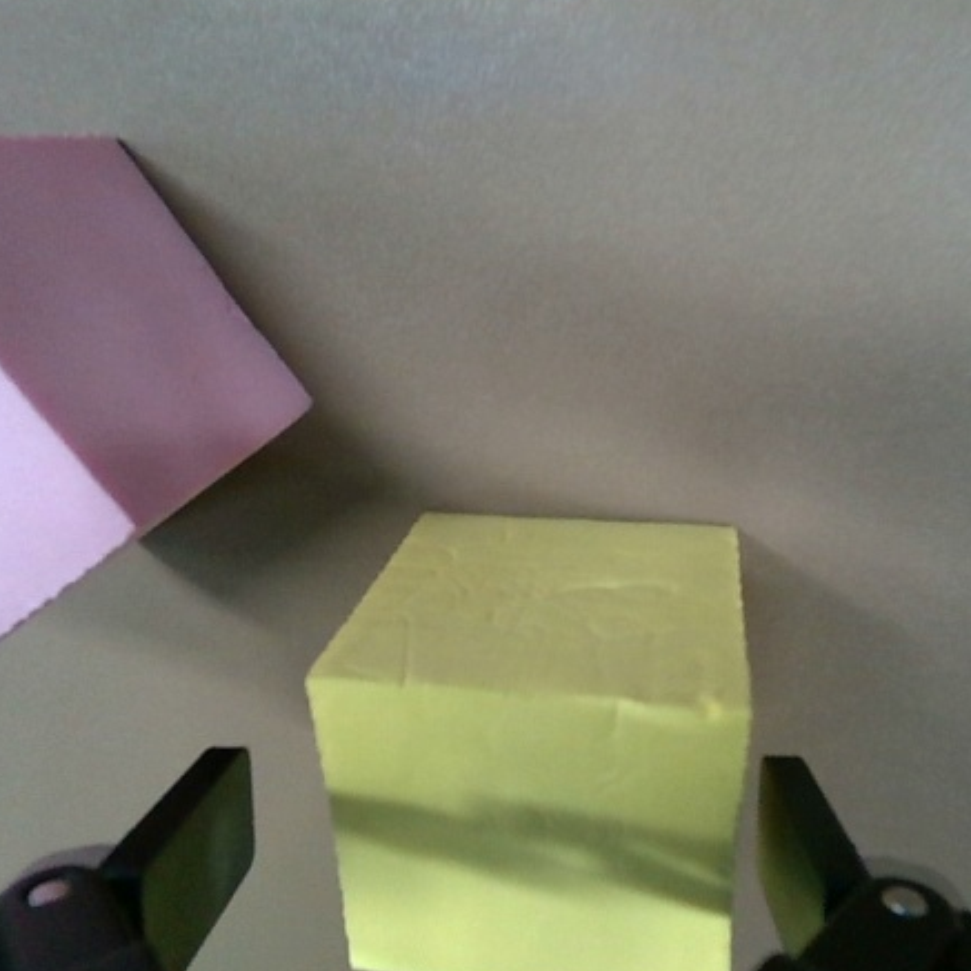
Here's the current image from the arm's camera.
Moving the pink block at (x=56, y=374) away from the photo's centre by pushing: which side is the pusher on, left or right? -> Right.
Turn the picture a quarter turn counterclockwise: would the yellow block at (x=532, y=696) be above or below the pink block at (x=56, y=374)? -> Above.
